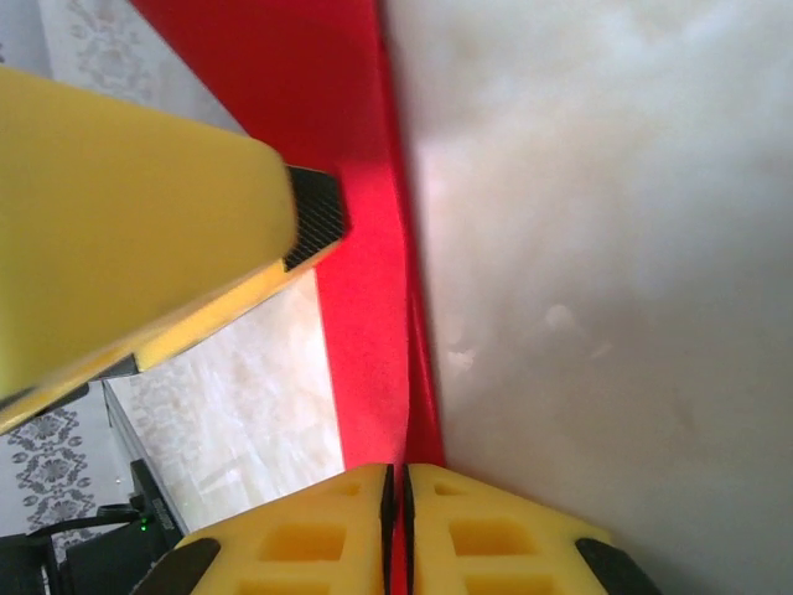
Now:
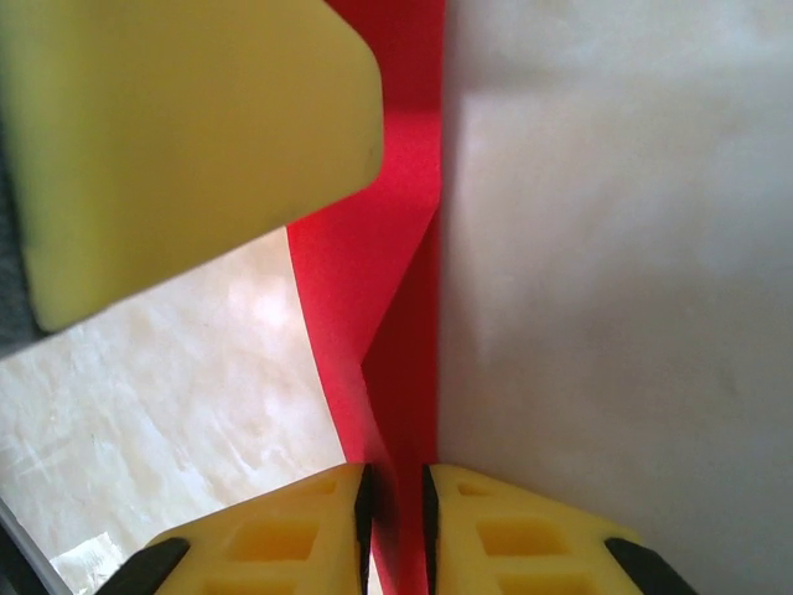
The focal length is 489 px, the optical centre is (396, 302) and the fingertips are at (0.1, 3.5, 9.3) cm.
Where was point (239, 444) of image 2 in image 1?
[311, 472]
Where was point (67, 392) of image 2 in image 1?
[205, 425]
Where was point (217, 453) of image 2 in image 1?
[298, 479]
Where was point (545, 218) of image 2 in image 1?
[497, 249]
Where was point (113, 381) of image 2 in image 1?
[229, 416]
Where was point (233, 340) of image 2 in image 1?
[297, 379]
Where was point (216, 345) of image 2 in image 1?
[287, 384]
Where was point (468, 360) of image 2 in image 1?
[458, 393]
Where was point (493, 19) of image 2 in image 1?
[429, 68]
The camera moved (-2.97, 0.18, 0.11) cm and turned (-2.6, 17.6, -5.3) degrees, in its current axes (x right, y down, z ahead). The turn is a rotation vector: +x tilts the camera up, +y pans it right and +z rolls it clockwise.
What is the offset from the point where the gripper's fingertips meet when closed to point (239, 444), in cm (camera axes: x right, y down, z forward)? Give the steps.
In image 1: (311, 472)
Lens distortion: small
Without the rotation = (311, 472) rotated by (2.6, -17.6, 5.3) degrees = (128, 448)
Disparity in x = 128 - 239 = -111 px
Pixels from centre = 128 - 396 = -268 px
Depth = (focal length × move right - pixels from centre × move ahead) / disparity = (489 × (-2.97) - (-268) × 0.11) / (-111) = (-1452.33 - (-29.48)) / (-111) = -1422.85 / (-111) = 12.8 cm
Right of the camera = (x - centre x) × depth / focal length = (239 - 396) × 12.8 / 489 = -4.1 cm
Down from the camera = (y - centre y) × depth / focal length = (444 - 302) × 12.8 / 489 = 3.7 cm
From the fingertips = (right, down, depth) - fingertips = (-4.1, 3.7, 12.8) - (0.1, 3.5, 9.3) = (-4.2, 0.2, 3.5) cm
Would closing now pinch that exact spot? no
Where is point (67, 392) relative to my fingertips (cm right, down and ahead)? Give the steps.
In image 1: (205, 425)
Lens distortion: small
Without the rotation = (205, 425) rotated by (2.6, -17.6, 5.3) degrees = (-8, 394)
Disparity in x = -8 - 67 = -75 px
Pixels from centre = -8 - 396 = -404 px
Depth = (focal length × move right - pixels from centre × move ahead) / disparity = (489 × (-2.97) - (-404) × 0.11) / (-75) = (-1452.33 - (-44.44)) / (-75) = -1407.89 / (-75) = 18.8 cm
Right of the camera ≈ -12.8 cm
Down from the camera ≈ 3.5 cm
From the fingertips = (right, down, depth) - fingertips = (-12.8, 3.5, 18.8) - (0.1, 3.5, 9.3) = (-12.9, 0.0, 9.5) cm
Would closing now pinch that exact spot? no
